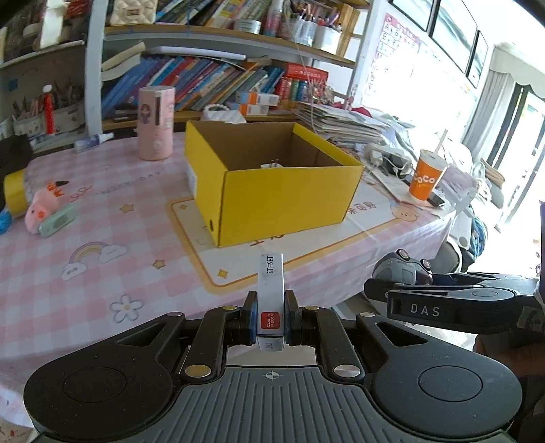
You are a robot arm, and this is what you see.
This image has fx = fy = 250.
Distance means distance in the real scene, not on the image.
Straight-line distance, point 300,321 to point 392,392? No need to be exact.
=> 2 inches
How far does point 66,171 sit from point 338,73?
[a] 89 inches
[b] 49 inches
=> b
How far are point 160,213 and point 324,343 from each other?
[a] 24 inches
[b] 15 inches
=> b
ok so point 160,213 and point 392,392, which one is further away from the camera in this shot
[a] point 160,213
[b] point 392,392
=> a
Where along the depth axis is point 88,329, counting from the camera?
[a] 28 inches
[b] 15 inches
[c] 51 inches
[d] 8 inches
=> d
